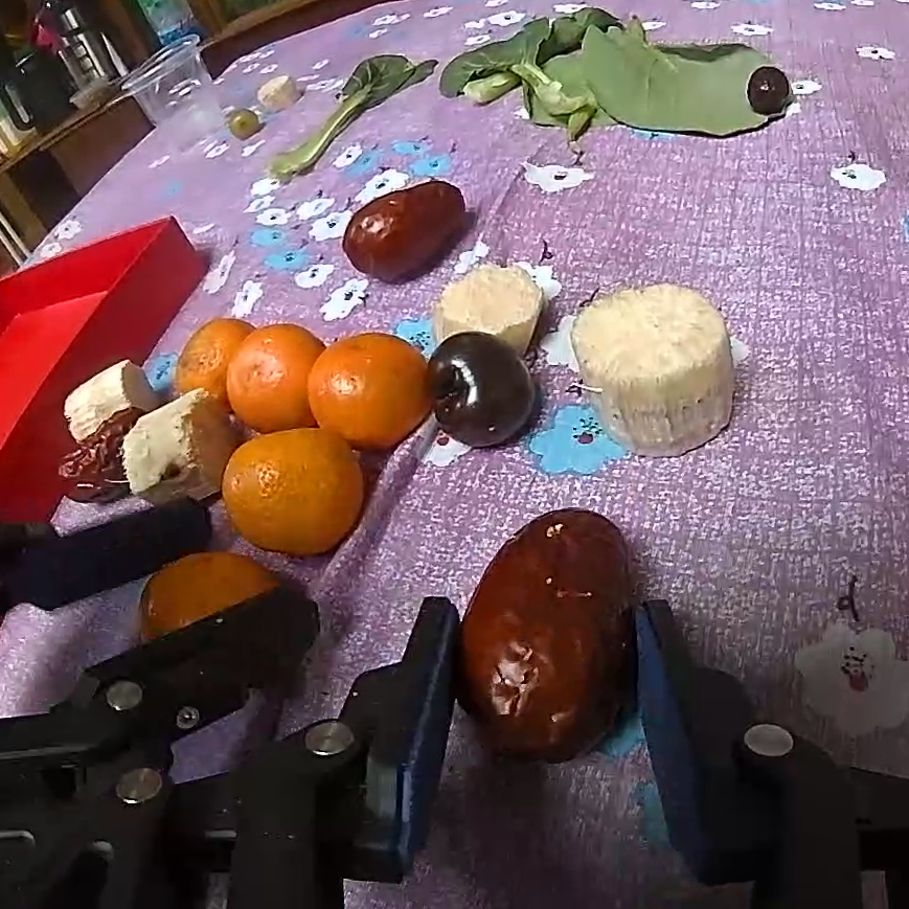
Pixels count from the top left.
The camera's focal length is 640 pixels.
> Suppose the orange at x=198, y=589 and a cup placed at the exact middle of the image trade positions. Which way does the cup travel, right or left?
left
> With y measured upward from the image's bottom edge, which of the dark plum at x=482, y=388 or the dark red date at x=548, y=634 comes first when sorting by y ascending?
the dark red date
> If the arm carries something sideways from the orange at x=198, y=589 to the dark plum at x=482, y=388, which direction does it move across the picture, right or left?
right
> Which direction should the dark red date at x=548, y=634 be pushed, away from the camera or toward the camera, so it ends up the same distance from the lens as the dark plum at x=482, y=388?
away from the camera
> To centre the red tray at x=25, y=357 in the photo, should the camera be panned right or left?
left
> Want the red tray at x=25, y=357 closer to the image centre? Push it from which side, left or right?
left
